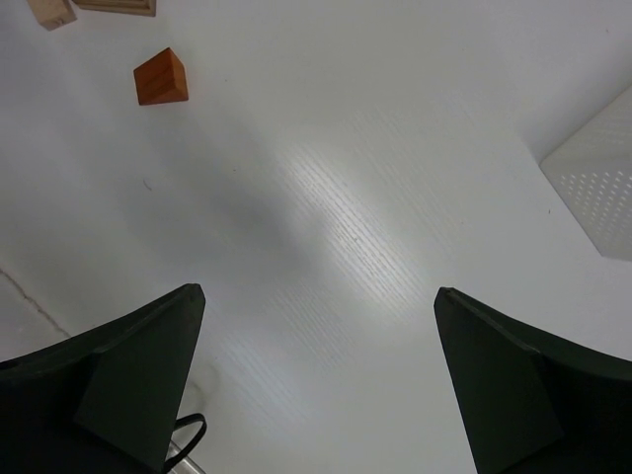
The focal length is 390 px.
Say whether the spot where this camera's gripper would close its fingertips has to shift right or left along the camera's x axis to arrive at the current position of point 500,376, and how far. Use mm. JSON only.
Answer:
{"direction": "right", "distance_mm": 47}

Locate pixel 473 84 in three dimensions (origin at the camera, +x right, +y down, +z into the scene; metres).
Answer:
(0.134, -0.141, 0.344)

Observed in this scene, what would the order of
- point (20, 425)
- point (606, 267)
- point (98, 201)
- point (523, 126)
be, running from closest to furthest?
point (20, 425) → point (98, 201) → point (523, 126) → point (606, 267)

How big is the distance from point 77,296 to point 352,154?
0.269 metres

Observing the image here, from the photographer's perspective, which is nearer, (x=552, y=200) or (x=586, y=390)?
(x=586, y=390)

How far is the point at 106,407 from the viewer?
84 millimetres

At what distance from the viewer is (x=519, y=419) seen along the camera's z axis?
8.7 centimetres

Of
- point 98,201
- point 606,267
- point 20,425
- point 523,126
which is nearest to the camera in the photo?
point 20,425

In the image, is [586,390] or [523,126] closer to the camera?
[586,390]

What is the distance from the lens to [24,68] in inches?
12.17

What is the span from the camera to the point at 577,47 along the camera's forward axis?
0.349 metres

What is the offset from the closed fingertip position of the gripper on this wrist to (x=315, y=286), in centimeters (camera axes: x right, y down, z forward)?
(-0.4, 1.9, 20.4)

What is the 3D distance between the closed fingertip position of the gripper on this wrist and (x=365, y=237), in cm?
20.9

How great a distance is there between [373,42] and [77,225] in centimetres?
29.7

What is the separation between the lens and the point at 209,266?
341 mm

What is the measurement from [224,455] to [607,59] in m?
0.512

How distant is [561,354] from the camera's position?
3.24 inches

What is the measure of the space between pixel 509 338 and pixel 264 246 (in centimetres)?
27.1

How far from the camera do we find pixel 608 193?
0.310 metres

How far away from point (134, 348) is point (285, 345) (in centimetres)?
26.9

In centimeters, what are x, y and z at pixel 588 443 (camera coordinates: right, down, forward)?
(4.5, 3.4, 6.5)

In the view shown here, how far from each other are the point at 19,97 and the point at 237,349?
276 mm

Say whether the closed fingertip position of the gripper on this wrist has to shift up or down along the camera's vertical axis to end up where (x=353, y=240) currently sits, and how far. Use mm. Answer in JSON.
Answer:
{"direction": "up", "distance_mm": 23}

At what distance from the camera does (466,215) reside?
35.9 cm

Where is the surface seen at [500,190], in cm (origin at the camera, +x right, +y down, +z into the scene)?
(16.4, -4.8, 35.9)

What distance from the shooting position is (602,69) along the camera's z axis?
13.92 inches

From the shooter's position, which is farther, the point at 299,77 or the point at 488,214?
the point at 488,214
